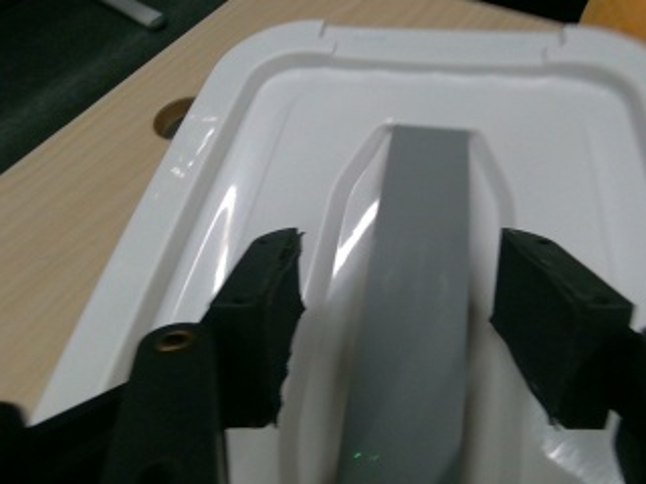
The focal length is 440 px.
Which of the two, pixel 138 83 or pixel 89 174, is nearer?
pixel 89 174

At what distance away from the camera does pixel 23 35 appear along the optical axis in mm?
1679

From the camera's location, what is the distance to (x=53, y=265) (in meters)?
0.30

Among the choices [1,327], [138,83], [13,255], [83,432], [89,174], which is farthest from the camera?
[138,83]

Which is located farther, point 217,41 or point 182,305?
point 217,41

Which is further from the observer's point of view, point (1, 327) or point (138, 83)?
point (138, 83)

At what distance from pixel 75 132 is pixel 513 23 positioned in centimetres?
38.6

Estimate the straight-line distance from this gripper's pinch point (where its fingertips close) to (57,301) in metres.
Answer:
0.26

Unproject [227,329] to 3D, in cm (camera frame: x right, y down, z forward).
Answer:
(-1.6, 1.5, 7.4)

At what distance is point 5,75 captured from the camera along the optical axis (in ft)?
5.09

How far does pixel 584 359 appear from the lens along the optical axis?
2.69 inches

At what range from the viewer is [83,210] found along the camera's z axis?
1.072ft

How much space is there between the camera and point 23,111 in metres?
1.43

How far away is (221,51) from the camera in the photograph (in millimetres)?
409

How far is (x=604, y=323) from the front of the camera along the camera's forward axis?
0.215 feet

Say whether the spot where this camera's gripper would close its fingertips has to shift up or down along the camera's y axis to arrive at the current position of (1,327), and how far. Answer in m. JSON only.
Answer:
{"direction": "down", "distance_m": 0.045}

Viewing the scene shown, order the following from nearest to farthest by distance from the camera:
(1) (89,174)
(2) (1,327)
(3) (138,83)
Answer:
(2) (1,327), (1) (89,174), (3) (138,83)

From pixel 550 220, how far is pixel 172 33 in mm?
1689

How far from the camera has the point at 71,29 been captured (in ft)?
5.46

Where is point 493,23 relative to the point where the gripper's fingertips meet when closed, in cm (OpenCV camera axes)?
(13.4, -20.4, 26.8)

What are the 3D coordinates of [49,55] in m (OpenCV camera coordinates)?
(-0.937, -0.644, 1.589)

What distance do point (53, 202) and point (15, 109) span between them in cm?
139.9

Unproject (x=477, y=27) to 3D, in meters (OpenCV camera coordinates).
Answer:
(0.139, -0.193, 0.380)

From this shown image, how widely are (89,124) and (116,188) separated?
0.08 metres

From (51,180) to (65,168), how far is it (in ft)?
0.04

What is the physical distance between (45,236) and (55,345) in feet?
0.28

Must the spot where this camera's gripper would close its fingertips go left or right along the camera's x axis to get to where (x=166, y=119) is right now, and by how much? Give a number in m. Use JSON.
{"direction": "left", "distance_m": 0.148}
